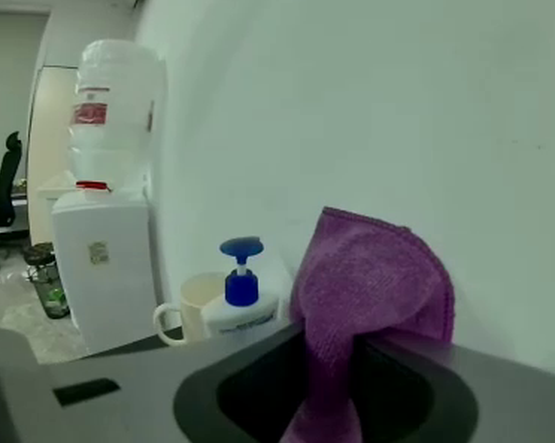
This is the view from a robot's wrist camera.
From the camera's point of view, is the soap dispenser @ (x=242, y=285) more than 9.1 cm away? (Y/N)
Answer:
Y
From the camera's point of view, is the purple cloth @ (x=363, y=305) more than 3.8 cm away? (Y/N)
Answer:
Y
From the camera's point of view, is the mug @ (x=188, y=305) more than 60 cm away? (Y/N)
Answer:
N
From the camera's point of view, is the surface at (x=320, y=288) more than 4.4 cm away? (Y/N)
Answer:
Y
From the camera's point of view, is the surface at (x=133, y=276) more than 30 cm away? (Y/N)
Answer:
Y
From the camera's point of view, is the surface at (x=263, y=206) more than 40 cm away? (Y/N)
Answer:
N
